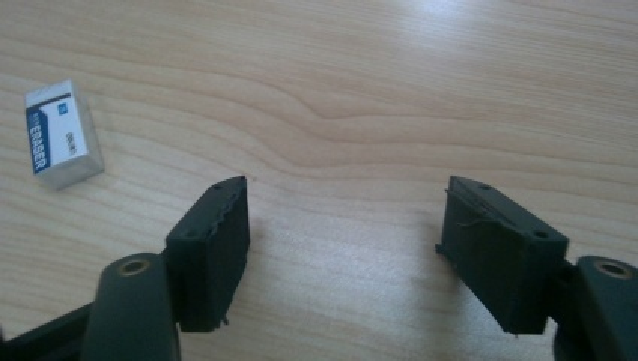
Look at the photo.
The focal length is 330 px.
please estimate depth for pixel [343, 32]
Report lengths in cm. 16
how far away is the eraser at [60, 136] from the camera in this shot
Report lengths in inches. 5
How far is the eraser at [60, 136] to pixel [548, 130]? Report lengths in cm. 19
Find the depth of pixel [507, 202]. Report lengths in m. 0.08
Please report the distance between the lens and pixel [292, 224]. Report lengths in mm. 111
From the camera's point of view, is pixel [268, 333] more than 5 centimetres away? yes
